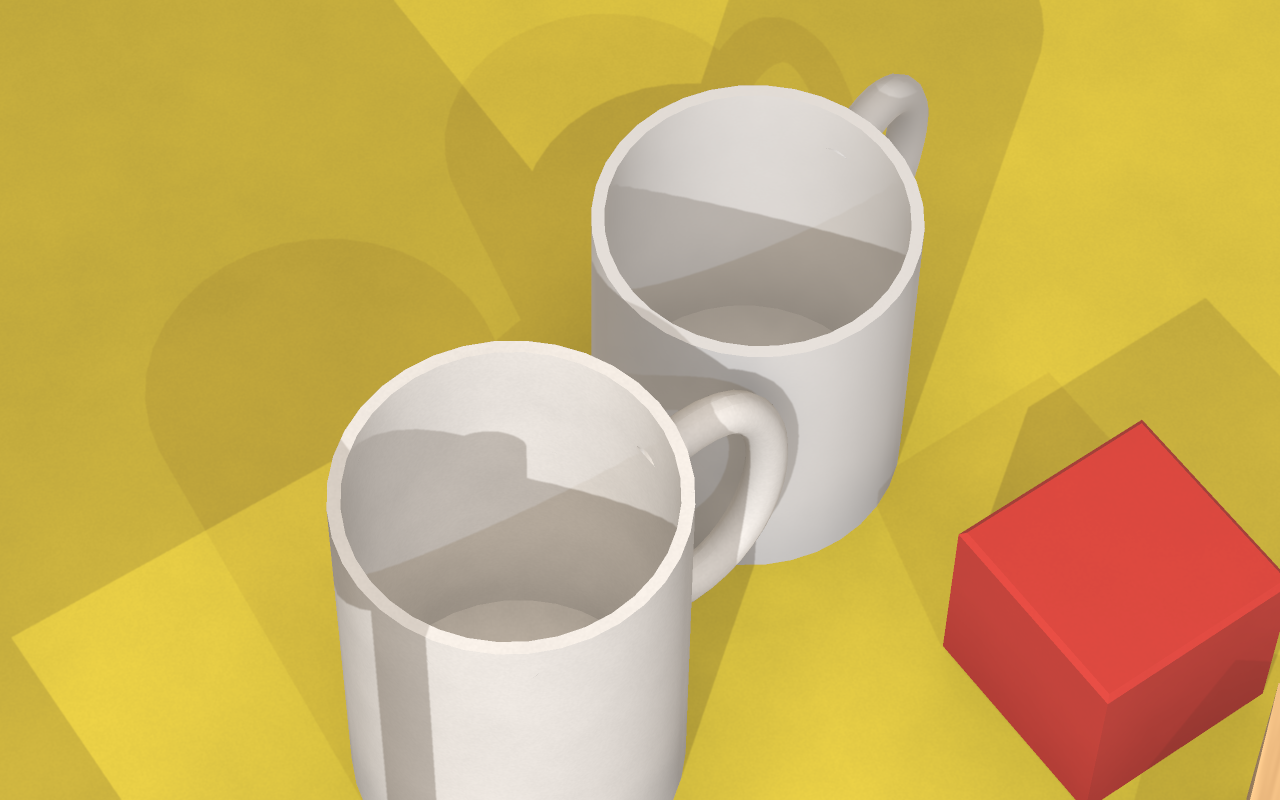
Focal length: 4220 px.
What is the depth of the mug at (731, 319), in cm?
98.3
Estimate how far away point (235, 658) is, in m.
1.011
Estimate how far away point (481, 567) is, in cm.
100.1
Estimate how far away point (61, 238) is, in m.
1.077
